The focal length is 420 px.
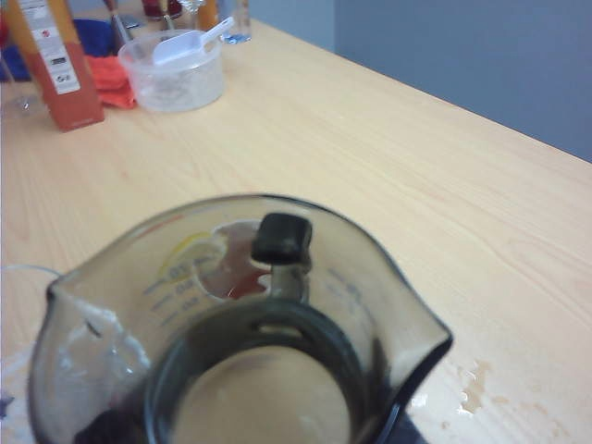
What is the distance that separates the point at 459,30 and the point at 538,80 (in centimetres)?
37.5

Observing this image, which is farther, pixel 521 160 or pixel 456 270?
pixel 521 160

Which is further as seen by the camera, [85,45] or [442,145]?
[85,45]

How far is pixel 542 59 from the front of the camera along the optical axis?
1.350 m

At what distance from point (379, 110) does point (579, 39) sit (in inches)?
39.10

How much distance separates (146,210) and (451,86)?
5.136 feet

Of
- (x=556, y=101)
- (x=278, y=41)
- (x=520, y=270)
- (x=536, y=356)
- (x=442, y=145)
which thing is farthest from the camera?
(x=556, y=101)

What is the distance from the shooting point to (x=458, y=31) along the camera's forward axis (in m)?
1.599

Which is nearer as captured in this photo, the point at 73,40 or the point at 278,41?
the point at 73,40

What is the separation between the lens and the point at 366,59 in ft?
7.135

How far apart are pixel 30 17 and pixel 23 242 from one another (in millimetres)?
281

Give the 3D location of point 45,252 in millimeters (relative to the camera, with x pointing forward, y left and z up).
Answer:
(435, 263, -33)

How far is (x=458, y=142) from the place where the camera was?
0.555 metres

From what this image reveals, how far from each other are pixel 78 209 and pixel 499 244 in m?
0.459

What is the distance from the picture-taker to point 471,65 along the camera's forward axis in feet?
5.246

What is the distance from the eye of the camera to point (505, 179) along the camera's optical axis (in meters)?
0.492

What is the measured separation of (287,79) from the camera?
72.2 cm

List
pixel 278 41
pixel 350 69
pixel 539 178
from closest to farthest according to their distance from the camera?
pixel 539 178
pixel 350 69
pixel 278 41

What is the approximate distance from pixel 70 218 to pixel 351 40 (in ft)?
6.768

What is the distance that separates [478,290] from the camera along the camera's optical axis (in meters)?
0.378

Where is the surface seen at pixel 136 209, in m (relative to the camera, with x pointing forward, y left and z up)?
(0.481, 0.188, 0.013)

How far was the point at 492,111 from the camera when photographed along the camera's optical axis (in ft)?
5.200

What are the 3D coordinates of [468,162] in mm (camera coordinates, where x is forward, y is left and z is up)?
(522, -207, 72)
